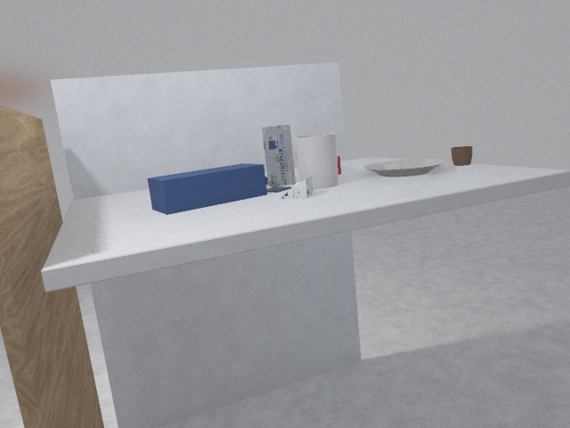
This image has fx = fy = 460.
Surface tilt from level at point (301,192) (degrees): 90°
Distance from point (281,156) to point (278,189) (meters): 0.101 meters
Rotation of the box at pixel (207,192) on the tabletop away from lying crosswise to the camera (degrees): 33°
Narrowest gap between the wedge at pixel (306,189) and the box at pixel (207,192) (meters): 0.047 meters
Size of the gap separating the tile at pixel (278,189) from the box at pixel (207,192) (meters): 0.014 meters
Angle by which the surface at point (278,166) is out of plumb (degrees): 0°
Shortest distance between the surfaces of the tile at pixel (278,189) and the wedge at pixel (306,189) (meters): 0.050 meters
